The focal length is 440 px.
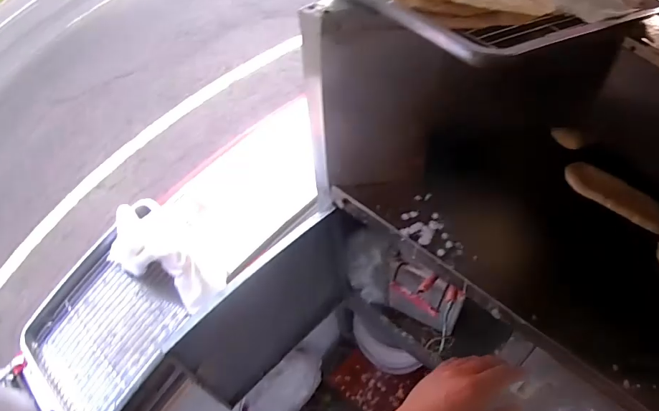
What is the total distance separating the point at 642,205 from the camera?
2.112ft

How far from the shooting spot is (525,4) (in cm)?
43.3

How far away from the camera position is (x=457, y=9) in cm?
45.6

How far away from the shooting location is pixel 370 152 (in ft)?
2.510

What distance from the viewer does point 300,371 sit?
3.421 feet

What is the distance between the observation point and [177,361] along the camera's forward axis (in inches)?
28.48

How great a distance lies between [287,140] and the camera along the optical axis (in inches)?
50.08

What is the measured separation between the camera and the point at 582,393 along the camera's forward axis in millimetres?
570

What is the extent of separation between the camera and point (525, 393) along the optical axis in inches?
29.19
